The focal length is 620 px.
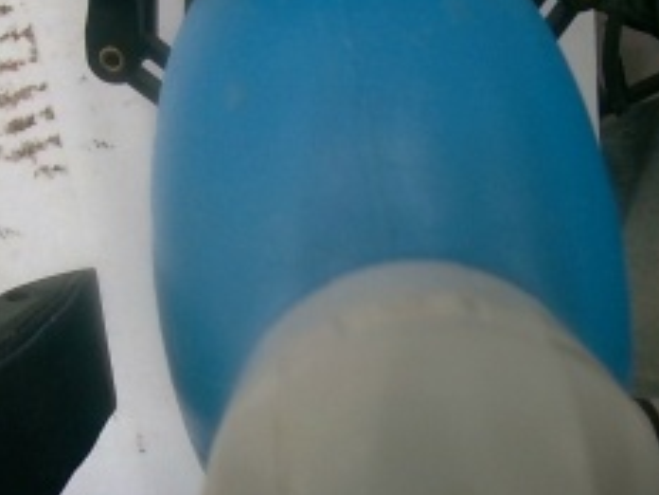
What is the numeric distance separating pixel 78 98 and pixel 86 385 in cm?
19.0

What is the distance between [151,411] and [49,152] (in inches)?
4.96

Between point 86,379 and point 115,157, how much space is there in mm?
180

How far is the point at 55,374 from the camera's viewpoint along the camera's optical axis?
0.10 m

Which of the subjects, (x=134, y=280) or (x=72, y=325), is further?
(x=134, y=280)

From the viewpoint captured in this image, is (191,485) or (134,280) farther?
(191,485)

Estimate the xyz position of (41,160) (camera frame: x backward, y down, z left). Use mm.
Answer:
(-270, -37, 124)

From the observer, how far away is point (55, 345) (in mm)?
96

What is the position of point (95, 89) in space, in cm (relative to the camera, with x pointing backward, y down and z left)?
(-26.1, -6.5, 9.7)

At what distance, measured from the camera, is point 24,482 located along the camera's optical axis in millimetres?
88

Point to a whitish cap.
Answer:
[416, 453]

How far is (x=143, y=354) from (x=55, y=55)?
5.27 inches

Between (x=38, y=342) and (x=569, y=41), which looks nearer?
(x=38, y=342)

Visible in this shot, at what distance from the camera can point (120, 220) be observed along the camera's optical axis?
10.77 inches

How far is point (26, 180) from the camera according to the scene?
0.27m

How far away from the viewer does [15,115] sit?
267mm

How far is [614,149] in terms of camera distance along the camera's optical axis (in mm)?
418

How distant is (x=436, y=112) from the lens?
7.4 centimetres
